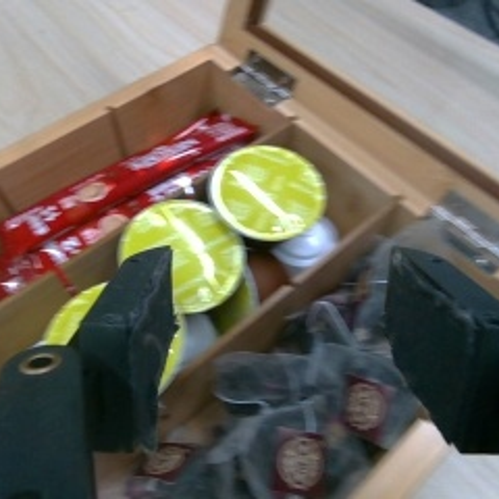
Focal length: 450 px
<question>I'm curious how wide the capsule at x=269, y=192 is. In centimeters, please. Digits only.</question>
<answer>5.5</answer>
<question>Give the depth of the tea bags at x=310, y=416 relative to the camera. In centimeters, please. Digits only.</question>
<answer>16.2</answer>
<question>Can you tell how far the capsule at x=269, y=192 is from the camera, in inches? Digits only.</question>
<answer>8.2</answer>
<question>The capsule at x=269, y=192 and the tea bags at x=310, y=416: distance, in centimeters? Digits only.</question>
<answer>9.9</answer>
